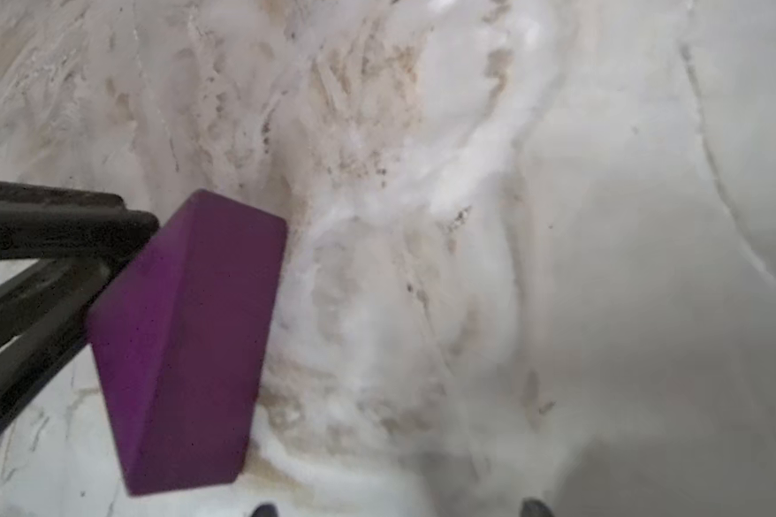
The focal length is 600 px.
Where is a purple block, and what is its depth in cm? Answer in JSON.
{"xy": [187, 340], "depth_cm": 12.4}
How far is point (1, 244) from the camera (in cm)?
12.0
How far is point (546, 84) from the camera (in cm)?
11.9
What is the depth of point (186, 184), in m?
0.17
